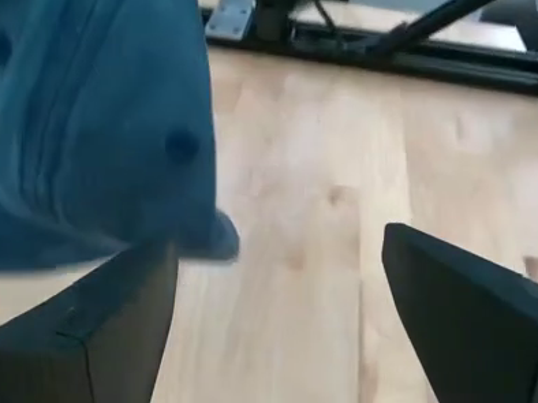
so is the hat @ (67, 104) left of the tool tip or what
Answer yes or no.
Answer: Yes
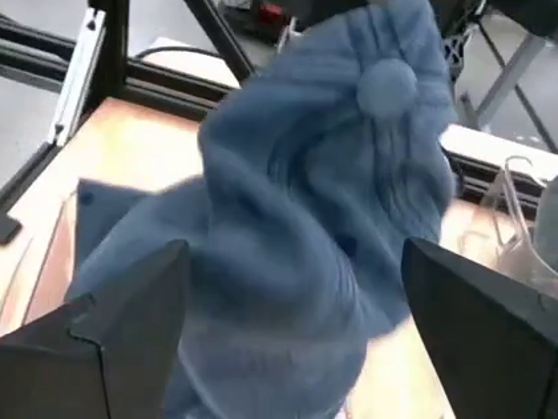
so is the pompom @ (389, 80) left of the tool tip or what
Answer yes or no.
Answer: No
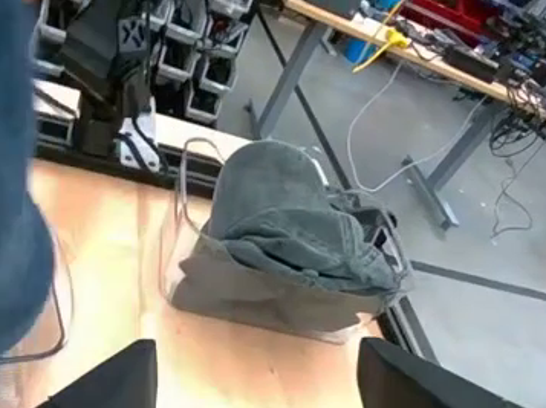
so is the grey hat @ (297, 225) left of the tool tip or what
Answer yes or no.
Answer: No
